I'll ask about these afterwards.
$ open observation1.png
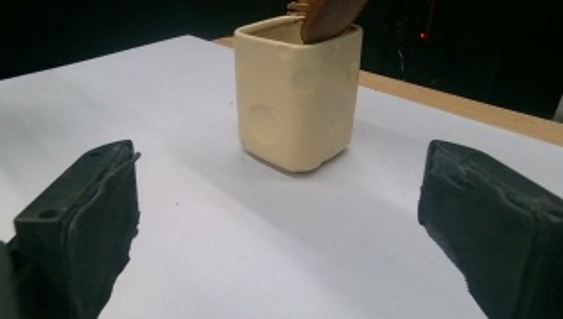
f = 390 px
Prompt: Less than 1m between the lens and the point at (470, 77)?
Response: nope

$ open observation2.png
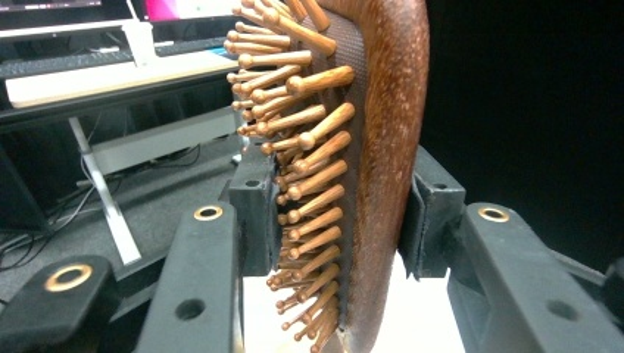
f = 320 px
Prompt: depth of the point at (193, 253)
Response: approx. 0.063m

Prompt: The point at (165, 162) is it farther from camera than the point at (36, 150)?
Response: yep

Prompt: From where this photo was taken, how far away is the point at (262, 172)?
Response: approx. 0.087m

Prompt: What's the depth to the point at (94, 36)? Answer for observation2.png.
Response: approx. 1.271m

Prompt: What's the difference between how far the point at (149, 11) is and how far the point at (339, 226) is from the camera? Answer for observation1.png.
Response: approx. 0.578m

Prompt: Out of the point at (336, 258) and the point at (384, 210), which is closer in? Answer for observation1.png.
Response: the point at (336, 258)

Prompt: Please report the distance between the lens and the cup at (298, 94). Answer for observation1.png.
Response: approx. 0.283m

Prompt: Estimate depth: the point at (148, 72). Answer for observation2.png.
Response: approx. 1.050m

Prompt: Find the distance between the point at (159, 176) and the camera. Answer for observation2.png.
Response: approx. 1.900m

